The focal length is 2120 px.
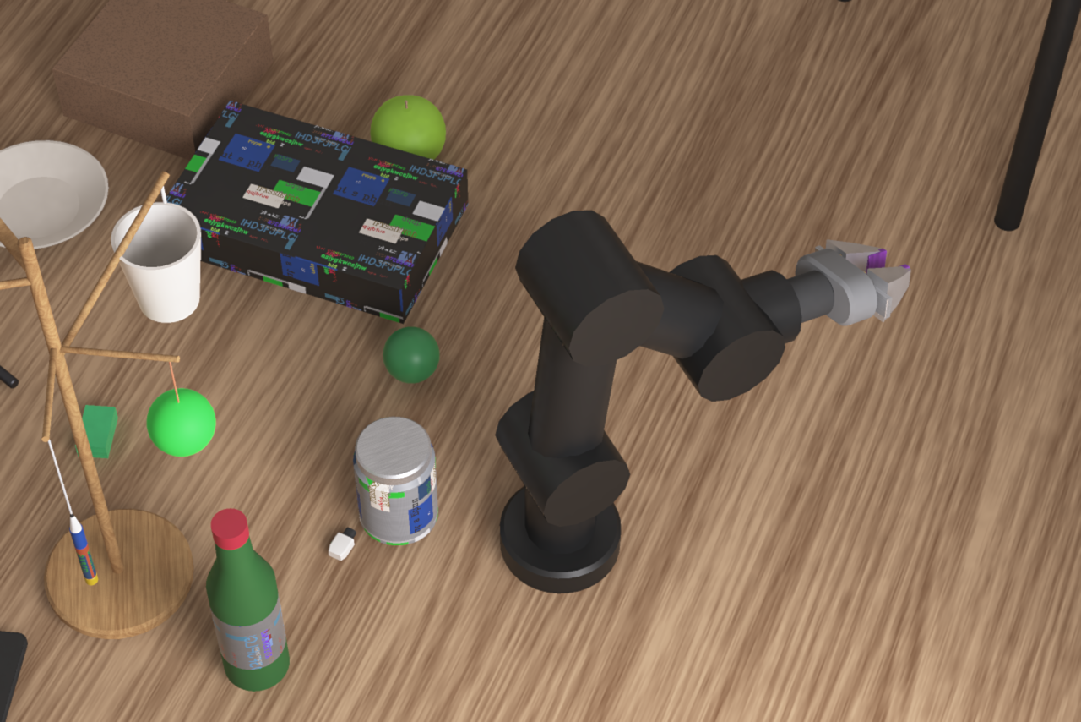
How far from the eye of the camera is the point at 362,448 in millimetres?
1939

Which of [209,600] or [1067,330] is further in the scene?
[1067,330]

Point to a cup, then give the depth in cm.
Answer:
(162, 248), 180.9 cm

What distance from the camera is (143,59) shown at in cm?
230.1

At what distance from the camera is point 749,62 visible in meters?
2.408

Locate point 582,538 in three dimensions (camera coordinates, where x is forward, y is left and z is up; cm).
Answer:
(195.6, -3.9, -16.3)

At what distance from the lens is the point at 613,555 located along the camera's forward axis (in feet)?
6.487

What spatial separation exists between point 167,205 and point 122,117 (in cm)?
56.3

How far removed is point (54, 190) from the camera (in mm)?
2278

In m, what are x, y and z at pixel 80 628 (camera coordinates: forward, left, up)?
(1.942, 0.421, -0.245)

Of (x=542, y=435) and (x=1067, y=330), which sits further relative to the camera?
(x=1067, y=330)

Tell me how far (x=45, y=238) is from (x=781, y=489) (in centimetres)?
81.6

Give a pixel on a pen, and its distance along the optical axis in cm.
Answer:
(83, 551), 175.9 cm

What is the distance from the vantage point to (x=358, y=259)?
84.75 inches

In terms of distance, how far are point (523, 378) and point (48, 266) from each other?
51.8cm

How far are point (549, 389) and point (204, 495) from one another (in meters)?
0.433

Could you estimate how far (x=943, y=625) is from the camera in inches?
77.27

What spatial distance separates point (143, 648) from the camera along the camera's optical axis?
1942mm

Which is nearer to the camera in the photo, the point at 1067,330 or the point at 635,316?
the point at 635,316
